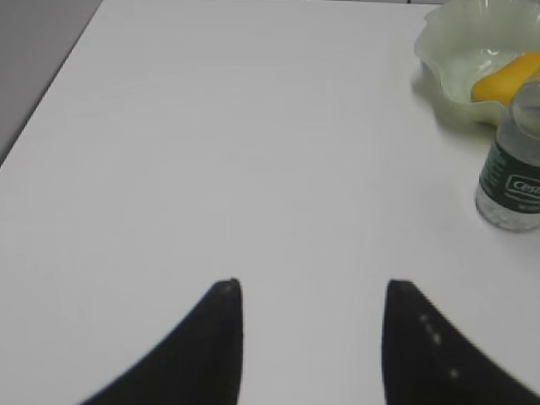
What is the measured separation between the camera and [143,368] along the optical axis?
0.084 metres

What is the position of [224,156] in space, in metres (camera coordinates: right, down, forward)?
(-0.042, -0.043, 0.500)

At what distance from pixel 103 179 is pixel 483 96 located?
36.3 cm

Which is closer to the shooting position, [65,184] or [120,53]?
[65,184]

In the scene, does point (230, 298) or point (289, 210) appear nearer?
point (230, 298)

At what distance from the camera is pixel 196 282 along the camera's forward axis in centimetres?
41.1

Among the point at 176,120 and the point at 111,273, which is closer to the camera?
the point at 111,273

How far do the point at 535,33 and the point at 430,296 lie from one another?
1.210 ft

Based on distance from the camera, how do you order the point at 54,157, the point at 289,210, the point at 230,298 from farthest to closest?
the point at 54,157, the point at 289,210, the point at 230,298

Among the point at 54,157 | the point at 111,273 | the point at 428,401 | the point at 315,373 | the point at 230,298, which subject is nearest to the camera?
the point at 428,401

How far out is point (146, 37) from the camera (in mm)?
632

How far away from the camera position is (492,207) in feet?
1.410

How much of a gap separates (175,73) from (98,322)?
0.297 m

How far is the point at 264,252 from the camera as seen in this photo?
1.405ft

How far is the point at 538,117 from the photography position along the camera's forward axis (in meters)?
0.361

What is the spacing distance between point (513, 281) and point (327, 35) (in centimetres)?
36.7

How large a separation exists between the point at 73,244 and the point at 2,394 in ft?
0.388

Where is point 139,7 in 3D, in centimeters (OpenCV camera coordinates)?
(-16.4, -24.7, 67.9)

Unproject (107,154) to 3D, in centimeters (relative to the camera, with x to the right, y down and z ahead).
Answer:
(-15.0, -4.5, 50.4)

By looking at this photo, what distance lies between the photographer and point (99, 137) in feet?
1.700

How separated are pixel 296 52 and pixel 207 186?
22.7 cm

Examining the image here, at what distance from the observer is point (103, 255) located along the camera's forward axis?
1.409 feet

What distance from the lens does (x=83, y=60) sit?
601 mm
